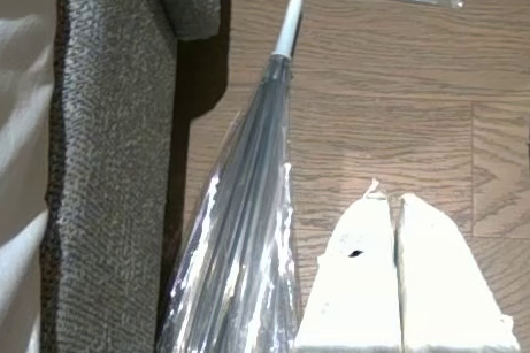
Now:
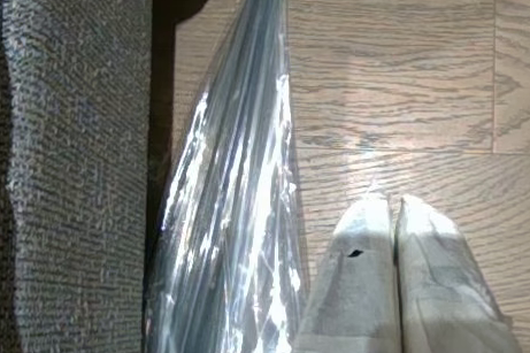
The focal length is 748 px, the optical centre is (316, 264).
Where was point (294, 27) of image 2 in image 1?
[296, 123]
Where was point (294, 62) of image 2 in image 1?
[295, 154]
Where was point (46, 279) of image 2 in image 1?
[81, 307]
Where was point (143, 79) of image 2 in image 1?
[163, 158]
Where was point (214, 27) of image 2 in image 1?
[224, 122]
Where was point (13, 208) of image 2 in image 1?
[60, 240]
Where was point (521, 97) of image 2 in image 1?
[496, 187]
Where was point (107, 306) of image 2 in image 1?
[126, 347]
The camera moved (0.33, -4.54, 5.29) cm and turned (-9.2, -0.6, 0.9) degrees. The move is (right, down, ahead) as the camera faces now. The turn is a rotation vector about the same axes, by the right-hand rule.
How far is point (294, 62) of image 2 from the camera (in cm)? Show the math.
In image 1: (295, 154)
Lens distortion: small
Without the rotation = (295, 154) rotated by (9.2, 0.6, -0.9) degrees = (299, 28)
Disparity in y = 28 − 62 = -34 px
Pixels from centre = 28 − 264 = -236 px
Depth = (focal length × move down − pixels from centre × move ahead) ÷ disparity = (748 × (-4.54) − (-236) × 5.29) ÷ (-34) = (-3395.92 − (-1248.44)) ÷ (-34) = -2147.48 ÷ (-34) = 63.2 cm
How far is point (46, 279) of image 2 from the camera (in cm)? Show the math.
In image 1: (81, 307)
Lens distortion: small
Without the rotation = (81, 307) rotated by (9.2, 0.6, -0.9) degrees = (89, 190)
Disparity in y = 190 − 279 = -89 px
Pixels from centre = 190 − 264 = -74 px
Depth = (focal length × move down − pixels from centre × move ahead) ÷ disparity = (748 × (-4.54) − (-74) × 5.29) ÷ (-89) = (-3395.92 − (-391.46)) ÷ (-89) = -3004.46 ÷ (-89) = 33.8 cm
